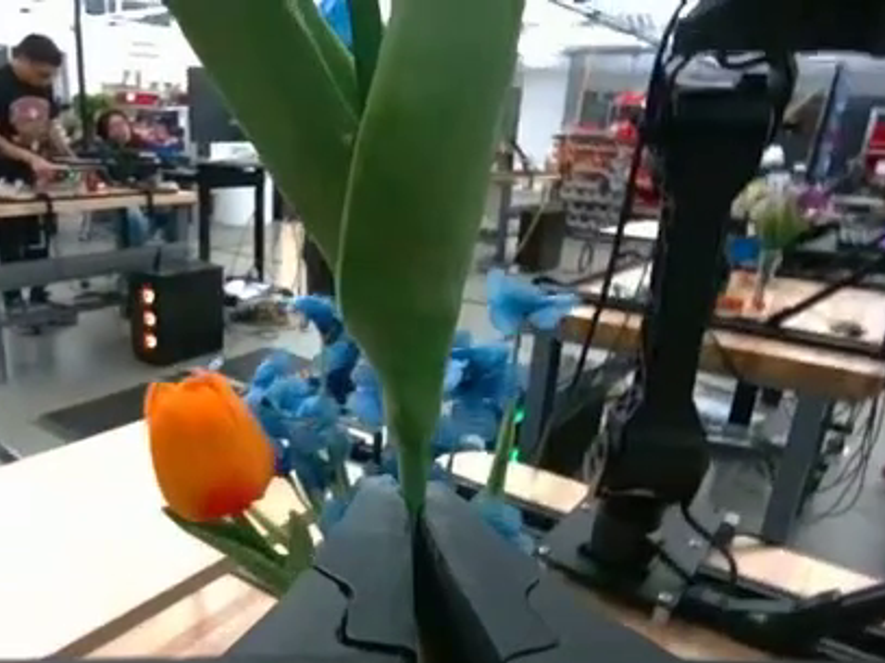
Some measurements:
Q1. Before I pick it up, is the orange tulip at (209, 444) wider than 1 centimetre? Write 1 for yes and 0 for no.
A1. 1

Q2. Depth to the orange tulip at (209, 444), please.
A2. 19.6 centimetres

